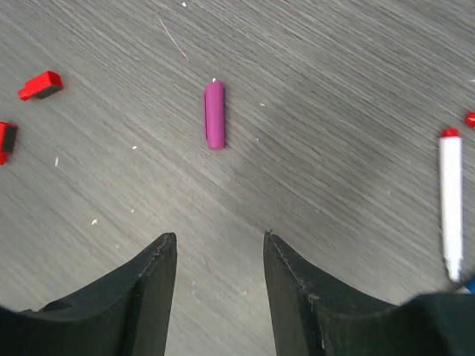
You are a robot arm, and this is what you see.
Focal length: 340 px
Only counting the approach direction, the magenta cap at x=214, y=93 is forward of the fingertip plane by 105 mm.
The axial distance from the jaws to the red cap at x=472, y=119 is 64 mm.
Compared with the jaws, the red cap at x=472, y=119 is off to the right.
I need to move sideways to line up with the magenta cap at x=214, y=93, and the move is 3 mm left.
